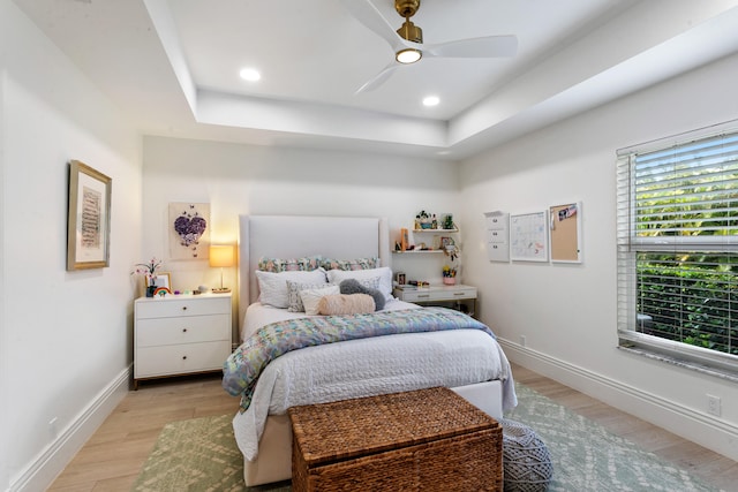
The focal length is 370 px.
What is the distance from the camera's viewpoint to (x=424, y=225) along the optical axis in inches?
184

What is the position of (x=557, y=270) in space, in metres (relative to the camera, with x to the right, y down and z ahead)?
(1.77, 0.23, 3.44)

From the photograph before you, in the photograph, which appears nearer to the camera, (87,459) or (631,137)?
(87,459)

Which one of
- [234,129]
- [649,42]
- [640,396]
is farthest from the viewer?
[234,129]

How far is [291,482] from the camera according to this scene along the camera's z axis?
6.65 ft

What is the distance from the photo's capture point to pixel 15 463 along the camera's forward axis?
173 centimetres

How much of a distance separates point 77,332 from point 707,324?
407cm

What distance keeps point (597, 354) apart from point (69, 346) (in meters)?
3.85

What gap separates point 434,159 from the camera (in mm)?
4848

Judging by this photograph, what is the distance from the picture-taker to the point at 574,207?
323cm

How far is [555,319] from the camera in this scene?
3.48 m

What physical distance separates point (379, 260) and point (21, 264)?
3.15 m

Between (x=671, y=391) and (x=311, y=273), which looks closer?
(x=671, y=391)

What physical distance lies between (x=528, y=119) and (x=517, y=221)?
1075 mm

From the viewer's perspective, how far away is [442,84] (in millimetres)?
3316

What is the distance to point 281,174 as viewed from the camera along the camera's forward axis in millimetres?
4223

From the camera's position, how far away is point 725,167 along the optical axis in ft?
7.41

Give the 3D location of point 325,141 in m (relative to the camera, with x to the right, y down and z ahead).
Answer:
(-0.47, -1.14, 4.00)

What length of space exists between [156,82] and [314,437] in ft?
8.36

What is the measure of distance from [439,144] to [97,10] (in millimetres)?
3261

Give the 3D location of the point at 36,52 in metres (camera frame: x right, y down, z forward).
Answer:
(-1.75, -1.02, 1.93)

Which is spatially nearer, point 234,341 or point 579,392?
point 579,392

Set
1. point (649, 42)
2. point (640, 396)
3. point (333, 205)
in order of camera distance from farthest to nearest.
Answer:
point (333, 205)
point (640, 396)
point (649, 42)
